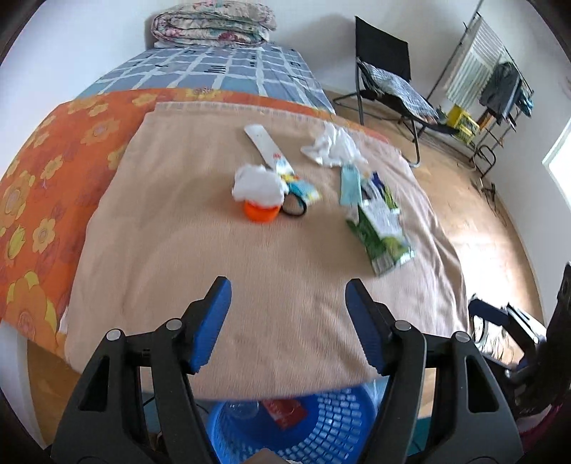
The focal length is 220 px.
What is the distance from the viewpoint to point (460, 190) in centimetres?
140.1

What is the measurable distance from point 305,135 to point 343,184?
5.80 inches

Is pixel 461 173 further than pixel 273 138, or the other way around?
pixel 461 173

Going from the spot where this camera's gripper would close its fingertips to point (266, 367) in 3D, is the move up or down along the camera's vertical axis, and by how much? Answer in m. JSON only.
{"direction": "down", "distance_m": 0.116}

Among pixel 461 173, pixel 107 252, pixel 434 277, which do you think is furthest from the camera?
pixel 461 173

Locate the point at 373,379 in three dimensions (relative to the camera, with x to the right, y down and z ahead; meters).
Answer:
(0.113, 0.201, 0.219)

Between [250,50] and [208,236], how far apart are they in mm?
1273

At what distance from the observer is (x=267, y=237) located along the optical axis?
0.279 metres

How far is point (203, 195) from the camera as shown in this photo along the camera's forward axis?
0.937 feet

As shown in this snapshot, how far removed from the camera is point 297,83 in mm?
738

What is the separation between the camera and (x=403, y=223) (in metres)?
0.383

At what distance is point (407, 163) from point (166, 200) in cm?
58.9

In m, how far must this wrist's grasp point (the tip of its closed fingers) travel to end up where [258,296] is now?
0.119

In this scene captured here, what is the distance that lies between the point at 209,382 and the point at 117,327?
0.384 ft

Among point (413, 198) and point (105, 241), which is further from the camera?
point (413, 198)

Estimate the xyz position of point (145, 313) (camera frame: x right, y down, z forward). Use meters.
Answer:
(-0.151, 0.094, 0.187)

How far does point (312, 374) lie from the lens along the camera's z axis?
0.205m

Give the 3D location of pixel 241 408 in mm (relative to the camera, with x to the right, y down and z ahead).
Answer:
(-72, 293, 256)

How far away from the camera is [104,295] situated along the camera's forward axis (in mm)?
177

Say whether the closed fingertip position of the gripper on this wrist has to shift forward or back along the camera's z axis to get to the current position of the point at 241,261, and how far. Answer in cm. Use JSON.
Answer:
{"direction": "forward", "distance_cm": 12.2}

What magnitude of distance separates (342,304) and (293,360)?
9.4 cm

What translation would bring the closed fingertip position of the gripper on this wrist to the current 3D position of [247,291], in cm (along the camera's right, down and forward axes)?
(-4.3, 3.9, 10.5)

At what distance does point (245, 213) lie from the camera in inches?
11.35

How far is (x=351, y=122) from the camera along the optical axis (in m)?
0.622

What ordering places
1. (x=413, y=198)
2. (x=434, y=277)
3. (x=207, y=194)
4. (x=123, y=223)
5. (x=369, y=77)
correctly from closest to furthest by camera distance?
(x=123, y=223) < (x=207, y=194) < (x=434, y=277) < (x=413, y=198) < (x=369, y=77)

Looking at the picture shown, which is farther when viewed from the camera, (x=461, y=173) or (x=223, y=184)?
(x=461, y=173)

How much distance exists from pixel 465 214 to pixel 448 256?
127.4cm
